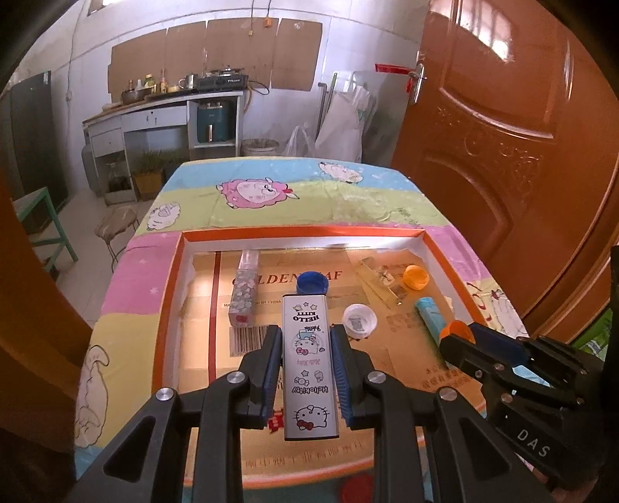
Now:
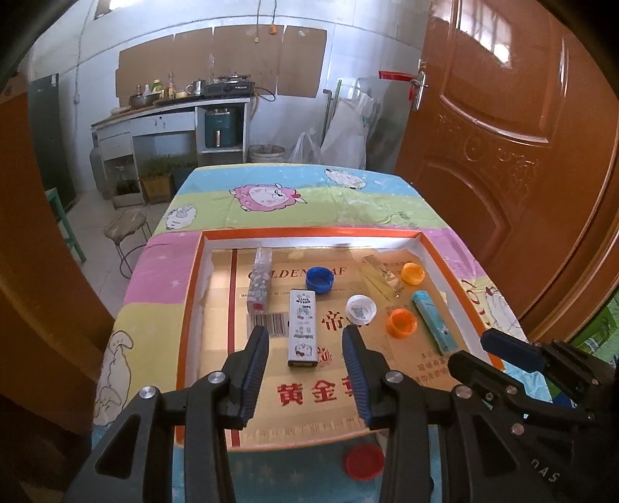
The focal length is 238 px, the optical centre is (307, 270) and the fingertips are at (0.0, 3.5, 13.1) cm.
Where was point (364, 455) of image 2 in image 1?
[361, 486]
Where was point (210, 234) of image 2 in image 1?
[192, 235]
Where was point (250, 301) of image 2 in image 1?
[232, 313]
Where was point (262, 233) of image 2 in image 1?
[249, 233]
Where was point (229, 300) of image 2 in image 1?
[211, 310]
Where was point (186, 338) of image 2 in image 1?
[161, 355]
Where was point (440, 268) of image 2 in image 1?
[444, 270]
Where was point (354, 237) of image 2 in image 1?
[351, 236]
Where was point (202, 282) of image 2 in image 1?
[182, 290]
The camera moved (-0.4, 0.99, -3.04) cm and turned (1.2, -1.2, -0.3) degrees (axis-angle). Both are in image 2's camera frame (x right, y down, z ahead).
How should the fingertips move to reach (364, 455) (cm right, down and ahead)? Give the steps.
Same point in image 1: (361, 486)
Lens distortion: too large to triangulate
Estimated depth ≈ 13.5 cm
Right of the camera ≈ 4.3 cm
Down from the camera ≈ 13.9 cm
From the fingertips = (right, down, depth) − fingertips = (4.3, 13.9, 13.5) − (0.0, 3.5, 13.1) = (4.3, 10.4, 0.4) cm
Between the fingers? no
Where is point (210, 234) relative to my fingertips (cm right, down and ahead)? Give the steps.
Same point in image 1: (192, 235)
Lens distortion: too large to triangulate
Estimated depth ≈ 26.3 cm
Right of the camera ≈ -11.4 cm
Down from the camera ≈ -4.3 cm
From the fingertips = (right, down, depth) − fingertips = (-11.4, -4.3, 26.3) − (0.0, 3.5, 13.1) = (-11.4, -7.8, 13.2) cm
Between the fingers? no
